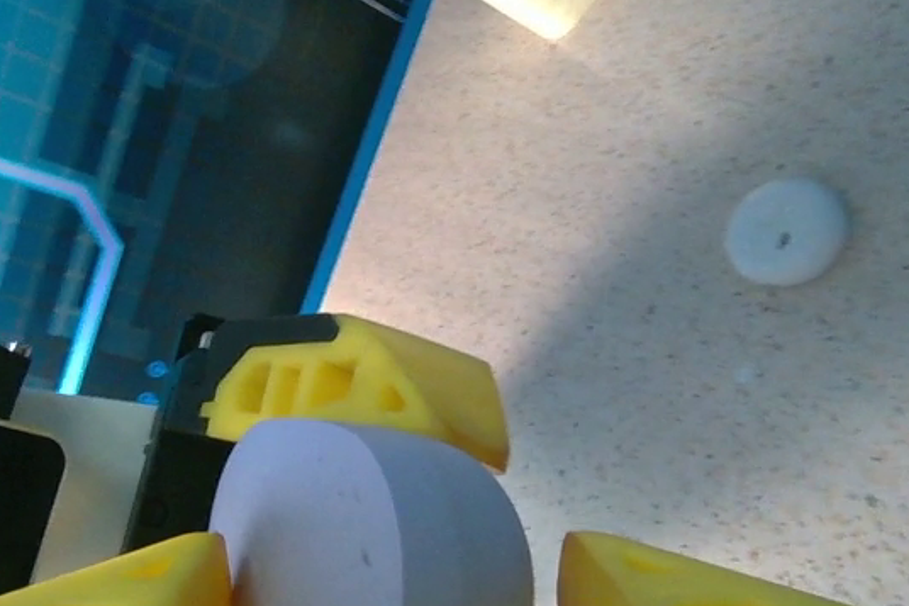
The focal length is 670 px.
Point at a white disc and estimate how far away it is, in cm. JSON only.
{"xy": [786, 236], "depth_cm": 28.6}
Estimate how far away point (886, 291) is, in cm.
26.6
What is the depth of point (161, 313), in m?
0.701
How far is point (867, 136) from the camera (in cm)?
28.7
